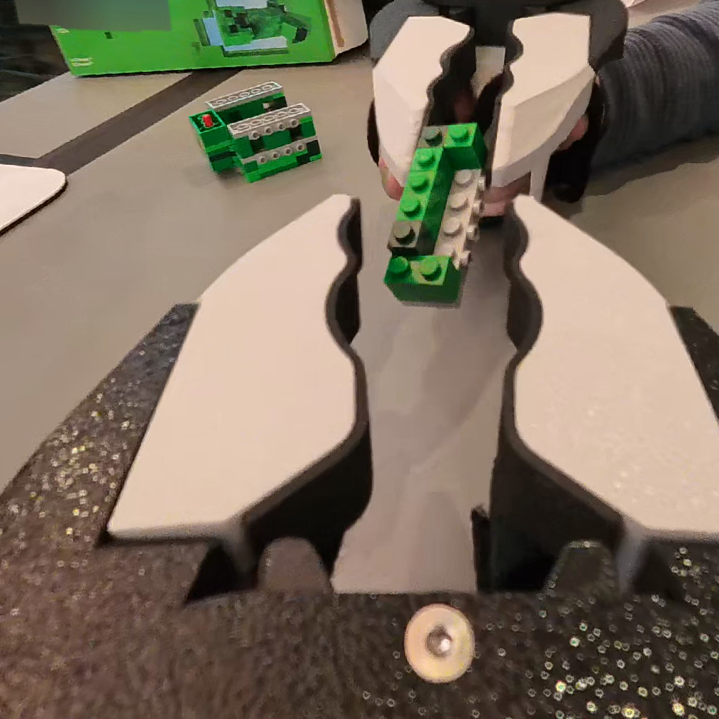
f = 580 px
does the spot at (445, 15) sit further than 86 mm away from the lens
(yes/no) Yes
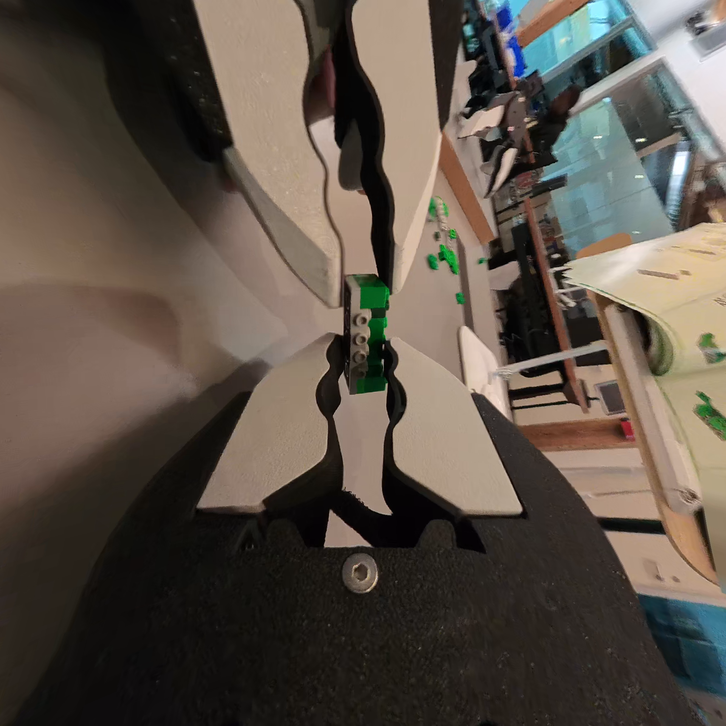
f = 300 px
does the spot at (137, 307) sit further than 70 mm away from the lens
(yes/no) Yes
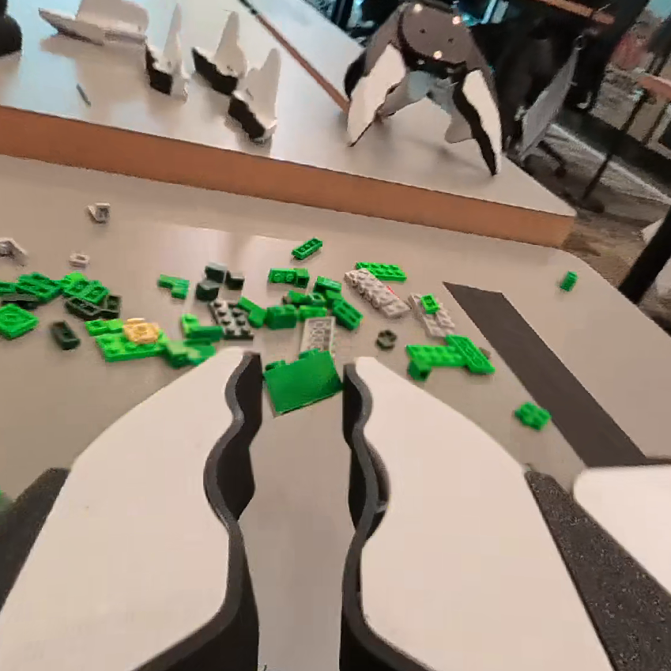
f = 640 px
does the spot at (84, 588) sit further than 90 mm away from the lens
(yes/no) No
